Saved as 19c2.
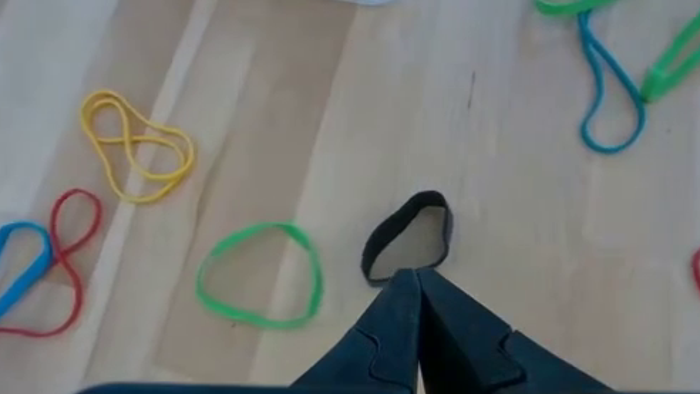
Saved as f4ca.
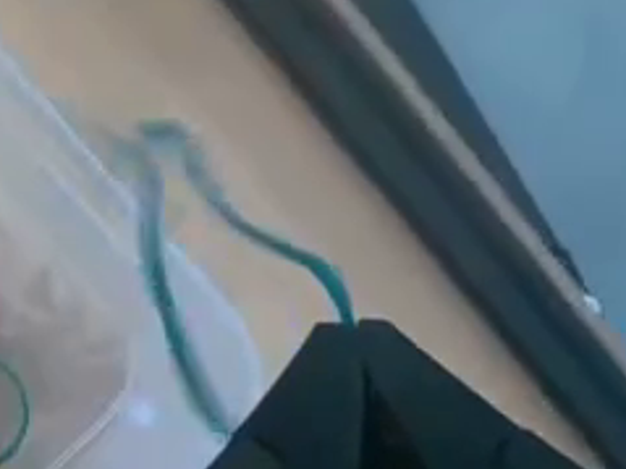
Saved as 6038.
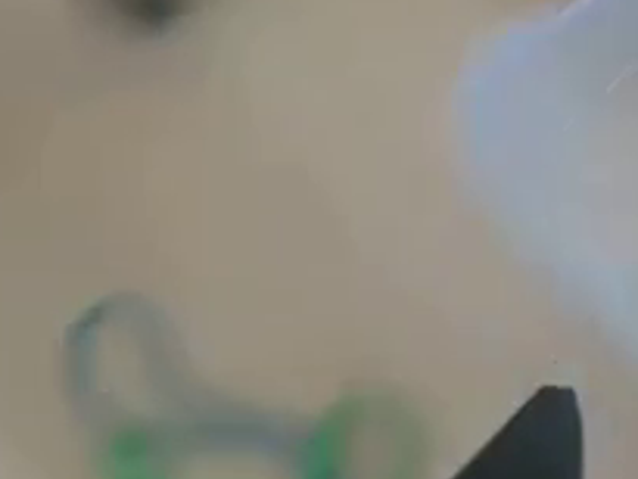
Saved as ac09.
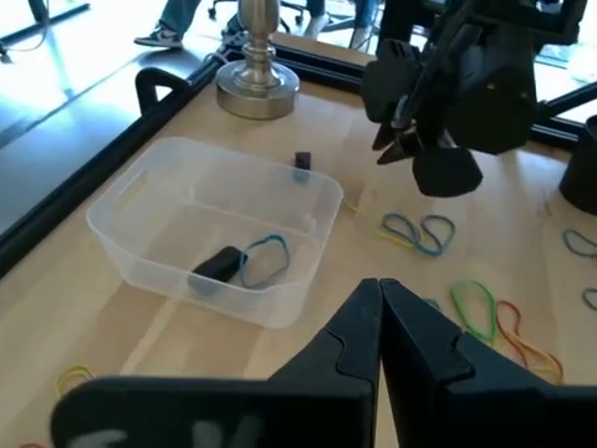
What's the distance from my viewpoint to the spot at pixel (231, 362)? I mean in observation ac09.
35 centimetres.

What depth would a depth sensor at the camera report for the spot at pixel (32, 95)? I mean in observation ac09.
237 centimetres.

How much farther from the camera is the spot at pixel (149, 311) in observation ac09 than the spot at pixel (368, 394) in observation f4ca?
29 centimetres.

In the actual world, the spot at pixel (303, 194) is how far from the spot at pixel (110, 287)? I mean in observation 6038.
6 centimetres.

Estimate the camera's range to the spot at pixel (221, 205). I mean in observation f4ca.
27 centimetres.

